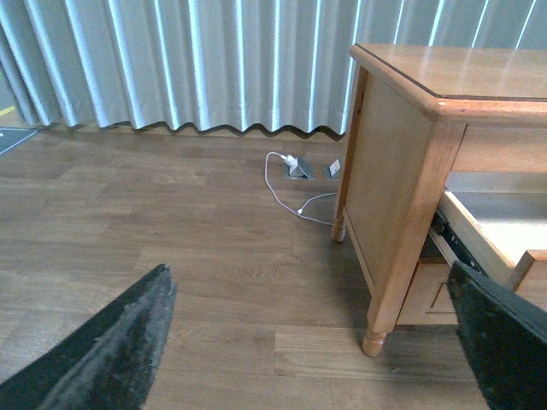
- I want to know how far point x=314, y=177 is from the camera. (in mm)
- 1308 mm.
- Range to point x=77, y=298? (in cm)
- 78.4 cm.
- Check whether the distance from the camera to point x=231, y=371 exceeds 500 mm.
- Yes.
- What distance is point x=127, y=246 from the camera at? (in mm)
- 938 mm.
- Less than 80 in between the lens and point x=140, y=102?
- Yes.
